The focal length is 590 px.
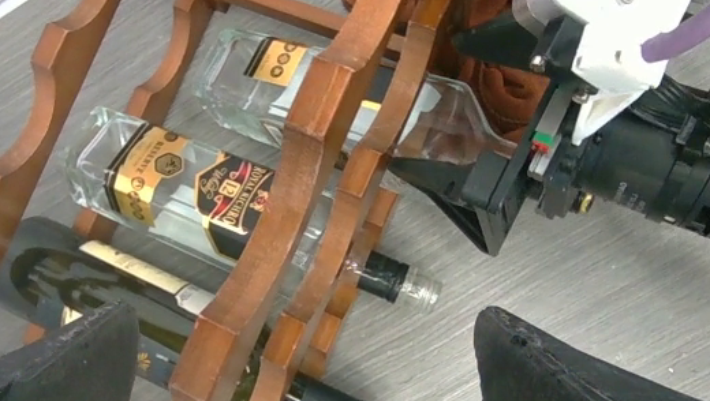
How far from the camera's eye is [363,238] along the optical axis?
0.41 m

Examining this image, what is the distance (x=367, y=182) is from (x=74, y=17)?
0.22 metres

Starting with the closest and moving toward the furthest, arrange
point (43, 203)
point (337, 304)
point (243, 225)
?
point (243, 225)
point (337, 304)
point (43, 203)

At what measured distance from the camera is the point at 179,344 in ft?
1.25

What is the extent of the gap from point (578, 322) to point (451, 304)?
0.09 metres

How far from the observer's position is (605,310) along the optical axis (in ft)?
1.39

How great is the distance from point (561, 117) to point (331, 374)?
0.28 metres

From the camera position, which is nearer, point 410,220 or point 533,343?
point 533,343

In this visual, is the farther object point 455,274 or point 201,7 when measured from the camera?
point 201,7

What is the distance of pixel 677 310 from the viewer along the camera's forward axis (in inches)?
16.40

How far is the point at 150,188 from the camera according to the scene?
1.273ft

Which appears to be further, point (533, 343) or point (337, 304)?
point (337, 304)

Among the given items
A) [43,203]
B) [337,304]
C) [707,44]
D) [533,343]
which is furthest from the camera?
[43,203]

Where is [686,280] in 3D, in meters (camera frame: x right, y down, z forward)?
(0.228, 0.056, 0.419)

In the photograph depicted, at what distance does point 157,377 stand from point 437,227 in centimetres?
22.7

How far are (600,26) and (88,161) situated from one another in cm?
33.5

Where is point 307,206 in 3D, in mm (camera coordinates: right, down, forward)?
(-18, 2, 220)

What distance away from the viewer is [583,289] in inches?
16.81

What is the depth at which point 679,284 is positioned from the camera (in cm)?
41.9

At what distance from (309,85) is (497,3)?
10.21 inches

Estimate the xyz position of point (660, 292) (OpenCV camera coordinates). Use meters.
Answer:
(0.211, 0.065, 0.420)

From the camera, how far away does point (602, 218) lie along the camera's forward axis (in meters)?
0.43

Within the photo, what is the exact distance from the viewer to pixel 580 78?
221mm
